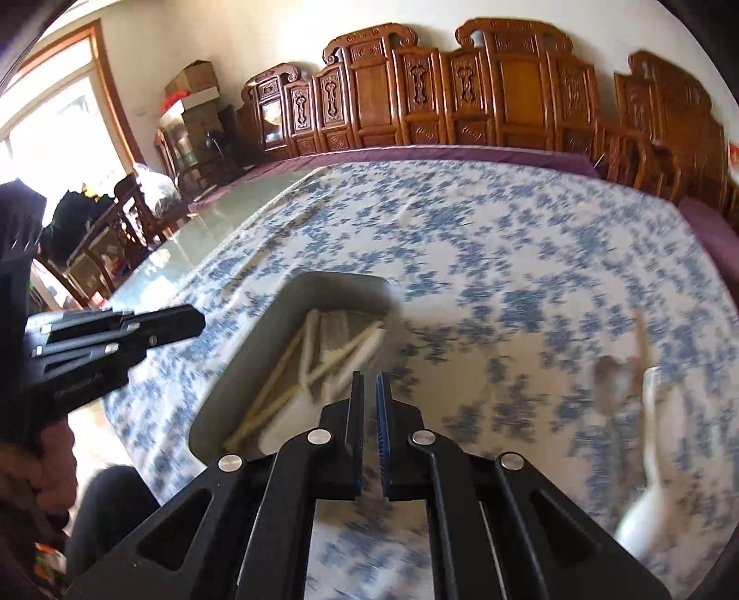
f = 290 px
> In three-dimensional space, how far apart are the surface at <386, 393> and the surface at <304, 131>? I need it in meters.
Approximately 1.71 meters.
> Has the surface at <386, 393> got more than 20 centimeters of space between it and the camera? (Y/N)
N.
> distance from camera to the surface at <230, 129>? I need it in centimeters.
Approximately 158 centimeters.
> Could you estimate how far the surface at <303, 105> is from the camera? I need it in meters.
Approximately 1.29 meters.
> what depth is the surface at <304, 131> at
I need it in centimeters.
Approximately 139 centimeters.
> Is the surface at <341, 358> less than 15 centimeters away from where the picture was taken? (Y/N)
N.
